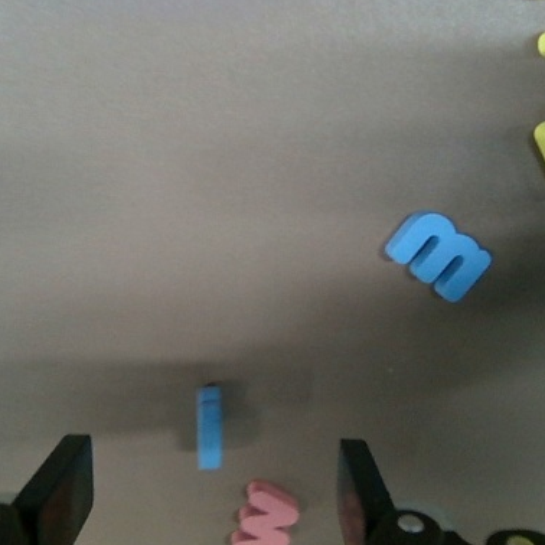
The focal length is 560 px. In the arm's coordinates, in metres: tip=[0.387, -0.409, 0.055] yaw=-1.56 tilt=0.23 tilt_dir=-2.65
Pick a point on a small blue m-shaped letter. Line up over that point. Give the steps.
Small blue m-shaped letter: at (444, 258)
Spot straight below the gripper: (206, 373)
Offset right in the picture ≈ 0.093 m
Offset up in the picture ≈ 0.046 m
Picture right, in the arm's axes = (cos(yaw), sin(yaw)) = (cos(-1.56), sin(-1.56)) = (0.011, -1.000)
Picture up, in the arm's axes = (-sin(yaw), cos(yaw)) = (1.000, 0.011)
Move = offset right * picture right + offset up * picture up = 0.093 * (0.011, -1.000) + 0.046 * (1.000, 0.011) = (0.047, -0.092) m
Target = tip + move = (0.387, -0.409) + (0.047, -0.092) = (0.434, -0.501) m
Distance to move = sqrt(0.047^2 + (-0.092)^2) = 0.103 m
Lined up already (within 0.02 m)? 0.103 >= 0.02, so no
